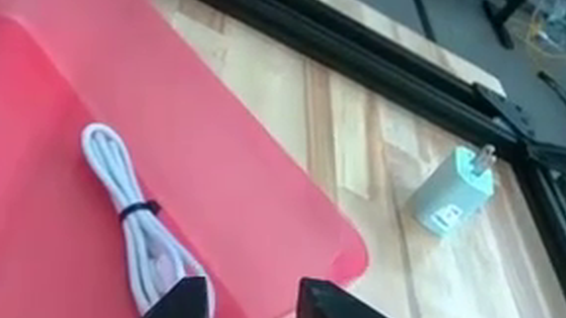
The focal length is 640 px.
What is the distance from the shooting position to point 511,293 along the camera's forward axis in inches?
16.76

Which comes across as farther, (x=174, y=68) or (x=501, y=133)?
(x=501, y=133)

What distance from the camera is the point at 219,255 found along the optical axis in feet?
0.98

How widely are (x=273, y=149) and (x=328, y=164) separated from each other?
15.3 centimetres

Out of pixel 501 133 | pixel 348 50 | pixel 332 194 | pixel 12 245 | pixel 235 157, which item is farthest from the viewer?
pixel 501 133

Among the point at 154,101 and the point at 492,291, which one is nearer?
the point at 154,101

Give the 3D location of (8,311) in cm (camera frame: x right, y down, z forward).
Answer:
(-10.1, 5.6, 22.3)

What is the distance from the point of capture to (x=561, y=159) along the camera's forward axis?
0.57m

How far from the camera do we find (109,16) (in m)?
0.32

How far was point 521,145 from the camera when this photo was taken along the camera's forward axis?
568 millimetres

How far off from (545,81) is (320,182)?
12.147 feet

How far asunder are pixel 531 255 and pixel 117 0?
0.34m

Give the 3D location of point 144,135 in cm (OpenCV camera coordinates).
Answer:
(-6.9, -1.2, 31.4)

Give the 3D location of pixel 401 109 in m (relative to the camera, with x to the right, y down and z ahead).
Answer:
(0.094, -0.039, 0.549)

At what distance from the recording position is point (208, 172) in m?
0.29

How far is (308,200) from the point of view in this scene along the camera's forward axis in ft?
0.87

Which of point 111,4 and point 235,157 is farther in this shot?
point 111,4

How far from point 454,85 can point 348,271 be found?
377 millimetres

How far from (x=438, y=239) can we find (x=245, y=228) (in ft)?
0.60

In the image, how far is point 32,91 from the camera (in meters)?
0.32

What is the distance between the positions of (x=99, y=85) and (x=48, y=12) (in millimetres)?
55

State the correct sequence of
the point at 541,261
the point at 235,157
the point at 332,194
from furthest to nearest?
the point at 541,261 → the point at 332,194 → the point at 235,157

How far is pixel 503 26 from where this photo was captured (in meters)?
4.10
